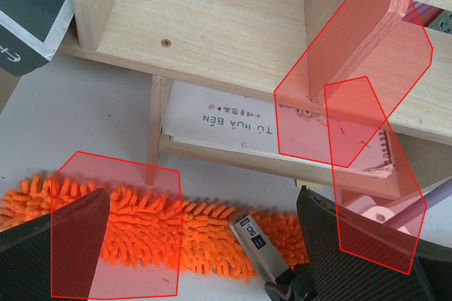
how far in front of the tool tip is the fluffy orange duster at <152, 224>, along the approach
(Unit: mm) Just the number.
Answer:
103
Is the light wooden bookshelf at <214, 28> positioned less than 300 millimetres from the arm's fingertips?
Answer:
Yep
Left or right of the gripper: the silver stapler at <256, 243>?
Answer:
right
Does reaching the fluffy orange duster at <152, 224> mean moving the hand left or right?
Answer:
left
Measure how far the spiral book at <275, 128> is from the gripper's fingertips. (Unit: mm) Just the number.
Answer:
239
